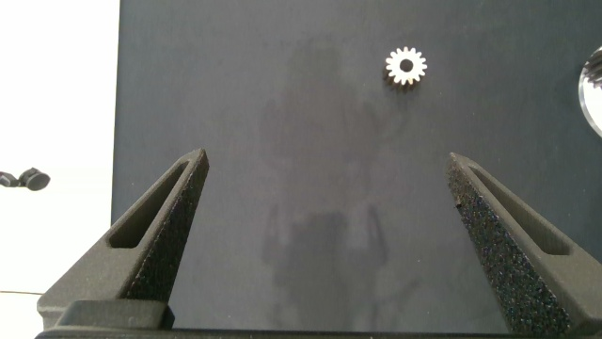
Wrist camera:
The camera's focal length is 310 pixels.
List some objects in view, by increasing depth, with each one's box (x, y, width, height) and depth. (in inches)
black plastic part: [55, 299, 120, 32], 2.3 in
black plastic part: [448, 153, 154, 182], 2.8 in
black plastic part: [38, 150, 171, 179], 2.9 in
white gear: [386, 46, 41, 40], 12.8 in

